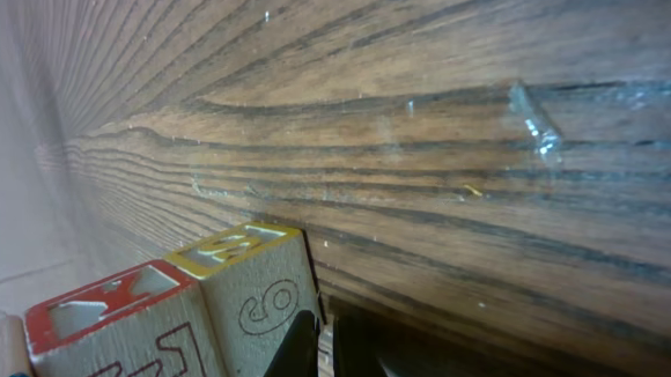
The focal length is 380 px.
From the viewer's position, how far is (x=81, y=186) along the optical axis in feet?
1.210

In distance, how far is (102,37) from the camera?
18.5 cm

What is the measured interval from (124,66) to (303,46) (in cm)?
13.0

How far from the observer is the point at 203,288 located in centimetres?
8.0

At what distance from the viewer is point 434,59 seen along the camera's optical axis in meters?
0.061

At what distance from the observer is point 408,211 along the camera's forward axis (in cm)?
7.3

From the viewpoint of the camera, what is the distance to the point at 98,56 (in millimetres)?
199

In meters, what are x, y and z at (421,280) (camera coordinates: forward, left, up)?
(0.075, -0.017, -0.019)

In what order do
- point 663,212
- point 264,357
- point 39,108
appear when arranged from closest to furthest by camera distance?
1. point 663,212
2. point 264,357
3. point 39,108

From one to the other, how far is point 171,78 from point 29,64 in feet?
1.280

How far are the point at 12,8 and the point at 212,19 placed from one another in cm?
41.3

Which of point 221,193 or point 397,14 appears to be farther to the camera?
point 221,193

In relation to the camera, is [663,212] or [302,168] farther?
[302,168]

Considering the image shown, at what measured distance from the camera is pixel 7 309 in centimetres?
68.9

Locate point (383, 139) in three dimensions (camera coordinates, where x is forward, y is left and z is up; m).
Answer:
(0.073, -0.009, 0.009)

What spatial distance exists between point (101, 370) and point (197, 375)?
1.9 cm

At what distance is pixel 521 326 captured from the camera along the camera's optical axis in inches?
2.44

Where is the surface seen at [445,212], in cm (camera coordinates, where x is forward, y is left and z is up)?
(6.7, -2.0, -0.4)

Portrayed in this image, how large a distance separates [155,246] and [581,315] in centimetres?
22.2

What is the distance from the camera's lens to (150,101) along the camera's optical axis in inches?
6.28

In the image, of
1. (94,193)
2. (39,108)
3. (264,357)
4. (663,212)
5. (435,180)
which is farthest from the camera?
(39,108)

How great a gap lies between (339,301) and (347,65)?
0.059m
